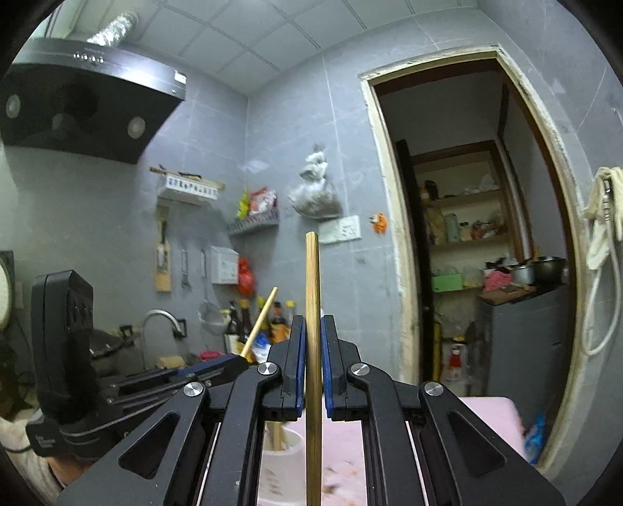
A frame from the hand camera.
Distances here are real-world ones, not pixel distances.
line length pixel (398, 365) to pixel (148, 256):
1.016m
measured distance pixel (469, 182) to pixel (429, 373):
1.603m
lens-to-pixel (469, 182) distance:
1.684m
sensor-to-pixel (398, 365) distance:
0.753m
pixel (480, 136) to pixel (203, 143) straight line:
2.128m
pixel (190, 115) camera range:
0.961m
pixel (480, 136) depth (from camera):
1.475m
